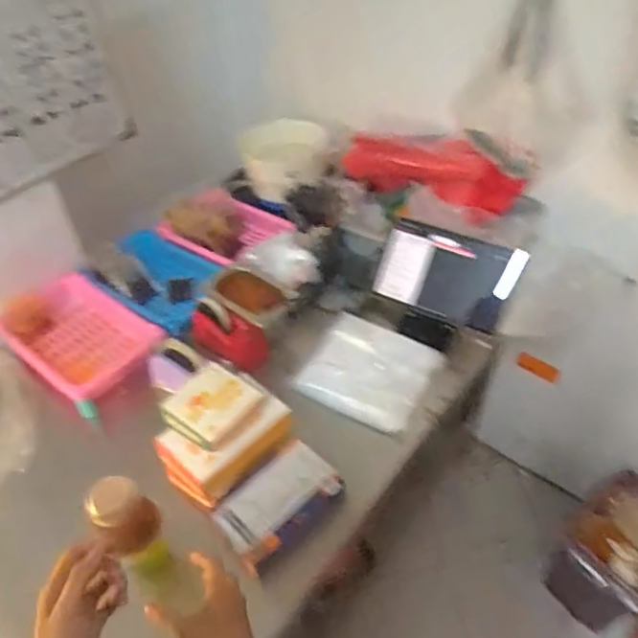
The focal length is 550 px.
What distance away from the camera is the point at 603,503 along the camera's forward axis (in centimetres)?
141.7

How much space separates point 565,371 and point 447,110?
70.5cm

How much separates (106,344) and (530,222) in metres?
0.908

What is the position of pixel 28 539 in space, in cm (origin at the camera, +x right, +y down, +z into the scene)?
(-44.5, 33.8, 84.0)

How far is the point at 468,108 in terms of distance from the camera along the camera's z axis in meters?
1.200

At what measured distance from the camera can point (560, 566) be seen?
1.438m

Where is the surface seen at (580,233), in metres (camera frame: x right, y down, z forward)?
(0.512, -0.168, 1.075)

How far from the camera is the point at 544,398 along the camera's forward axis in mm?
1469

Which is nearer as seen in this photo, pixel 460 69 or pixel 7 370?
pixel 7 370

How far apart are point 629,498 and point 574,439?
18.6 cm

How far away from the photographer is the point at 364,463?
90.7 cm

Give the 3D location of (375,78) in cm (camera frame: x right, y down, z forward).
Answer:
(11.9, -50.2, 114.2)

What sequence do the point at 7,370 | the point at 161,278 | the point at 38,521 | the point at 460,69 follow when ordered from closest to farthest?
1. the point at 38,521
2. the point at 7,370
3. the point at 460,69
4. the point at 161,278

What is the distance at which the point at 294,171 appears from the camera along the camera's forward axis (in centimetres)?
131.3

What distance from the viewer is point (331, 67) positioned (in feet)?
3.606

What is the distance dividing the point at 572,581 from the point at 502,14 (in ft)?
4.422

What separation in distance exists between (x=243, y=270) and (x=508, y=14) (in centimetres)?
69.6

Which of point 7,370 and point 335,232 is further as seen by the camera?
point 335,232

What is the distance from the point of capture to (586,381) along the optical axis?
1.367 meters

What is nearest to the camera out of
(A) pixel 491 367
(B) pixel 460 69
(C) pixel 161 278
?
(B) pixel 460 69

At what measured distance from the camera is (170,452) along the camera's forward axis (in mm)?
809

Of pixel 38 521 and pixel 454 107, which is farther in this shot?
pixel 454 107

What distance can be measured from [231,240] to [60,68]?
0.493 metres
